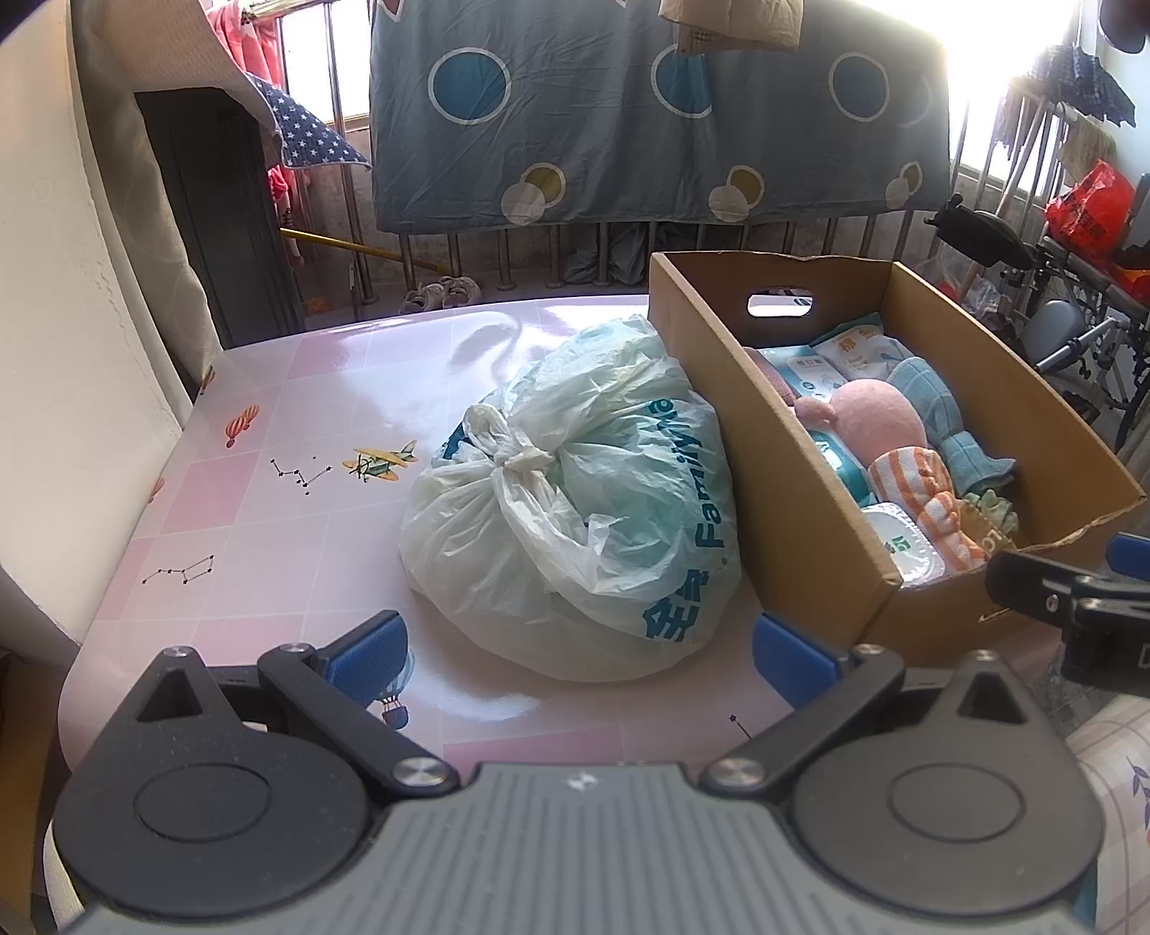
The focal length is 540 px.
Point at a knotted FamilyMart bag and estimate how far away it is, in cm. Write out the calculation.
Pixel: (576, 497)
Endpoints: (449, 620), (720, 435)
Apparent span = √((720 − 449)² + (620 − 435)²) = 328 px
Actual span ≈ 20.4 cm
Distance from the camera = focal length × actual span / apparent span = 540 × 20.4 / 328 = 33.6 cm
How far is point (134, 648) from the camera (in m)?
0.306
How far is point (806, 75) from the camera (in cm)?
104.3
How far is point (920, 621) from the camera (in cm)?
21.9
